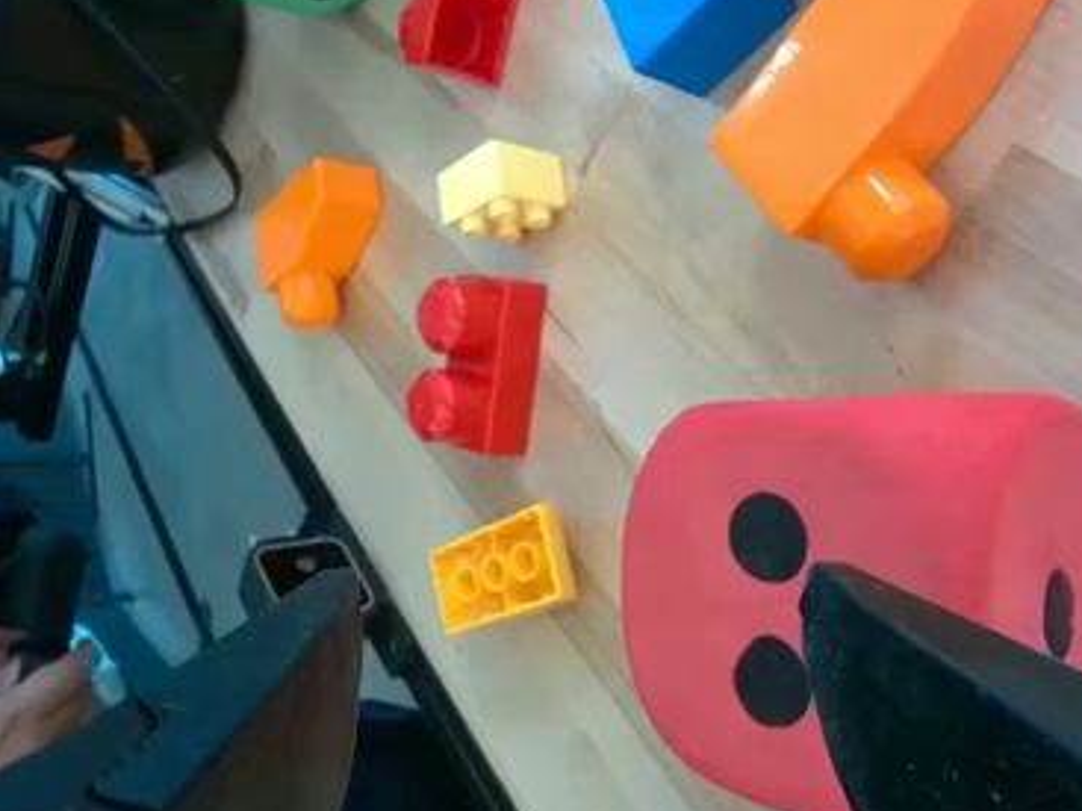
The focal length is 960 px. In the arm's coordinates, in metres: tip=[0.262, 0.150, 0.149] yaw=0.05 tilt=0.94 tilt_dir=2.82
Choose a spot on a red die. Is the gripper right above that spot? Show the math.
Red die: pixel (918, 505)
Where the gripper would land: (980, 549)
Gap right in the picture ≈ -0.008 m
Gap up in the picture ≈ 0.007 m
Picture right, in the arm's axes = (cos(yaw), sin(yaw)) = (cos(0.05), sin(0.05)) = (0.999, 0.050)
Picture up, in the arm's axes = (-sin(yaw), cos(yaw)) = (-0.050, 0.999)
Move = gap right * picture right + gap up * picture up = -0.008 * (0.999, 0.050) + 0.007 * (-0.050, 0.999) = (-0.008, 0.007) m
Target = tip + move = (0.262, 0.150) + (-0.008, 0.007) = (0.254, 0.157) m
Distance to move = sqrt((-0.008)^2 + 0.007^2) = 0.011 m
Lined up (within 0.02 m)? 0.011 < 0.02, so yes
